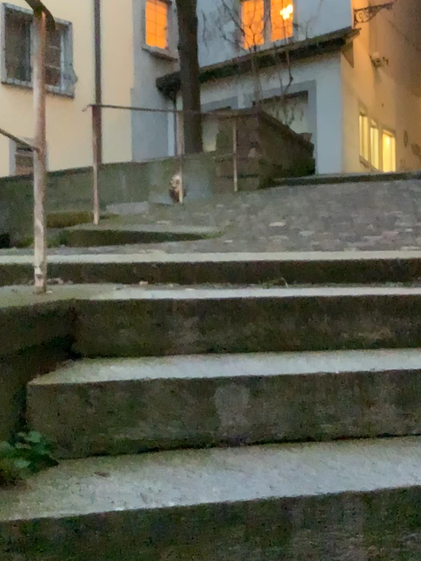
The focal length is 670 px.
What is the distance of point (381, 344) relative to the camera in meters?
1.97

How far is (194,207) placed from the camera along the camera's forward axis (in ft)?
15.2

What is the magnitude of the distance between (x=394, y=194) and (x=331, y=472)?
11.0 ft

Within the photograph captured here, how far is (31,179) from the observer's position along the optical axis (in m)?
1.98

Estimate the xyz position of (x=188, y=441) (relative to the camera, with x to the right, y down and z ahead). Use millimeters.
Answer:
(-53, 382, 1616)

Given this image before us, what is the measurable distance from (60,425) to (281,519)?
0.55m

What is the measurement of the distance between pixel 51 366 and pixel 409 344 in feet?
3.38

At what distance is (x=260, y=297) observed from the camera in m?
1.99

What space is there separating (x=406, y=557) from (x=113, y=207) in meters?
3.55

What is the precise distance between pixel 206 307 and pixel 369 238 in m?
1.45

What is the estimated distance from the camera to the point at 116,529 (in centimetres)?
126

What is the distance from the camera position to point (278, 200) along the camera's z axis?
456 cm

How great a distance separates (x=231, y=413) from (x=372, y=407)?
0.37 meters

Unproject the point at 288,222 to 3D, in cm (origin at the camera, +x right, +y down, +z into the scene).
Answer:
(45, -34, 389)

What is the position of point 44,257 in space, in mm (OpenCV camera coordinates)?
(-600, -85, 2423)

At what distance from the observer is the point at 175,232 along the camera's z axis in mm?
3894

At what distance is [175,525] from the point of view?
50.5 inches

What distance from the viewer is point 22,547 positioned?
1232 mm
